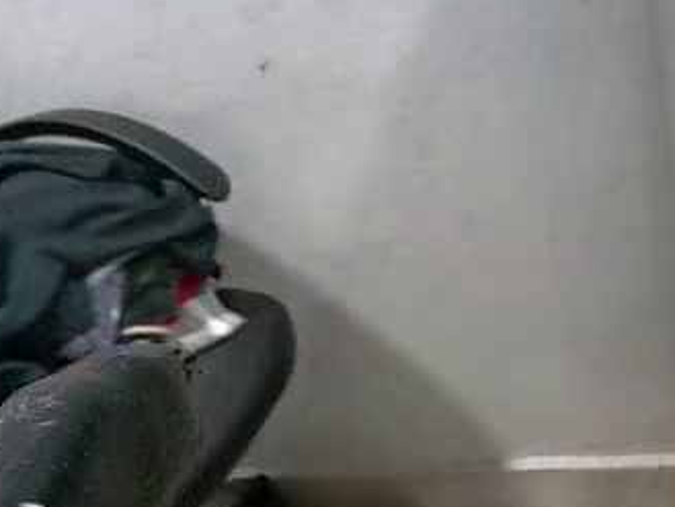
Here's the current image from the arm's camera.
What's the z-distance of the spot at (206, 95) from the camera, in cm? I'd say 94.7 cm.
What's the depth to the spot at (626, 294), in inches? It's 36.2 in away.
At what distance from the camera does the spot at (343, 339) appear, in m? The depth is 1.058 m.
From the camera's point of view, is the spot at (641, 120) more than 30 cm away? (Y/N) Y
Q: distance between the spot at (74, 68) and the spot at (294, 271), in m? ~0.331 m
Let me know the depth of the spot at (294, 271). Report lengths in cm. I'd say 102.8 cm.
